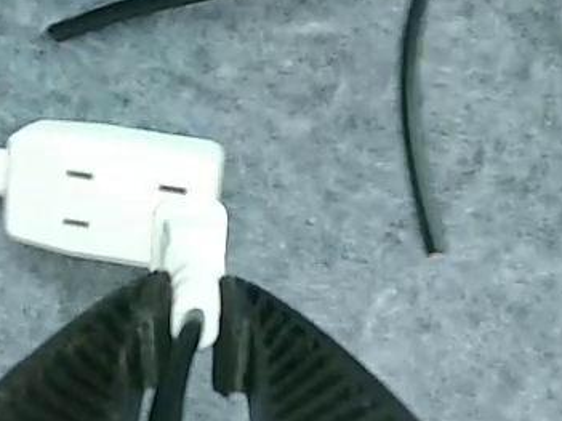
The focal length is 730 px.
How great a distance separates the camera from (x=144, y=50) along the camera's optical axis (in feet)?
0.639

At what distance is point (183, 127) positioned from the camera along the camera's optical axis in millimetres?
199

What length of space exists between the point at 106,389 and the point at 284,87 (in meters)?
0.113

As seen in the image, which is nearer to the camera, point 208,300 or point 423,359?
point 208,300

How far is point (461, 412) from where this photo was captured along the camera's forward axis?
0.216 m

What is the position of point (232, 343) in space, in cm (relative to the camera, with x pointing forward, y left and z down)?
(11.8, 0.8, 2.1)

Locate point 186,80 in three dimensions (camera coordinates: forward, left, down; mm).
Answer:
(196, 26, -35)

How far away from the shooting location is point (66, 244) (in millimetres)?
176

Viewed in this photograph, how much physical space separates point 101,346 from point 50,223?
0.243ft

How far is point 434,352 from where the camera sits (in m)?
0.210

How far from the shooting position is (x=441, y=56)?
188 millimetres

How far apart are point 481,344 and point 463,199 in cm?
4.3

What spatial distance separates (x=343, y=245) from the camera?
20.3 centimetres

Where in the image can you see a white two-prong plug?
[192,252]

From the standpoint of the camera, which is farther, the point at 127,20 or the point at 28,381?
the point at 127,20

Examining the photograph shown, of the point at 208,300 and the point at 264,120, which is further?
the point at 264,120

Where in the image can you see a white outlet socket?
(92, 192)

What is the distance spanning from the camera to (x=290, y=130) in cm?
19.7

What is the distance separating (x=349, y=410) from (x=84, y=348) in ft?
0.131
